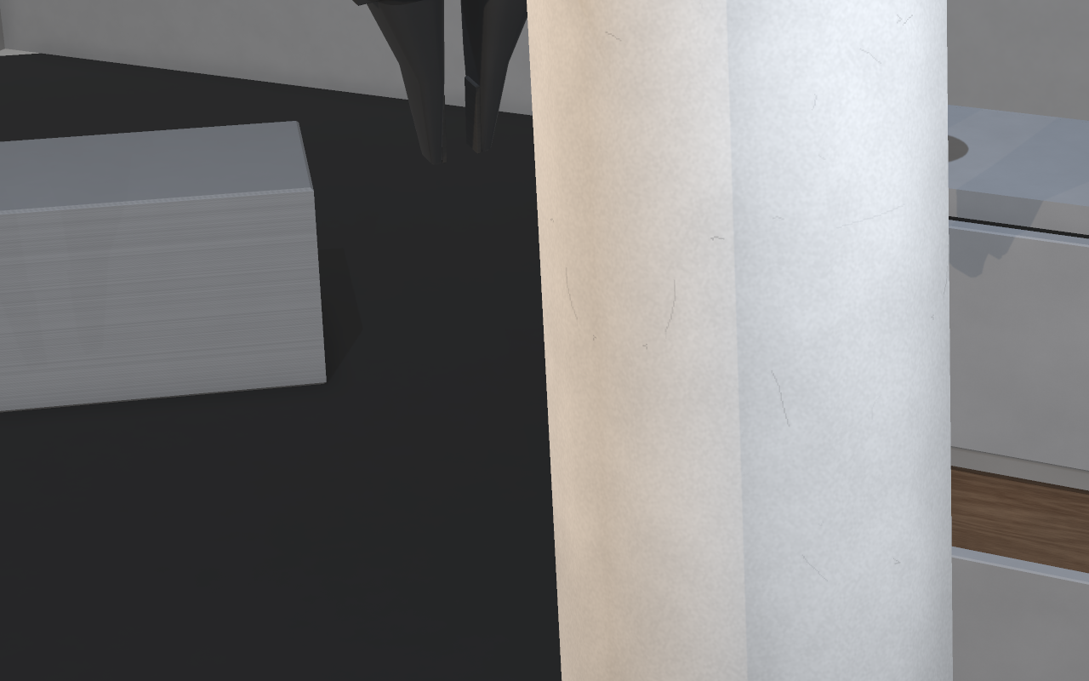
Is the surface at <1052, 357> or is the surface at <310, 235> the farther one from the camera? That's the surface at <310, 235>.
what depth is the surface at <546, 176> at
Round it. Somewhere near 40 cm.
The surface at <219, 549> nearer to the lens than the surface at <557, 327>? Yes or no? No
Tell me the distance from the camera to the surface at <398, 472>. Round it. The camera is 287 cm from the surface at <398, 472>.
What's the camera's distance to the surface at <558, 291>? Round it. It's about 40 cm away.
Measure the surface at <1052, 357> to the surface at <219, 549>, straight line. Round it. Close to 156 cm.
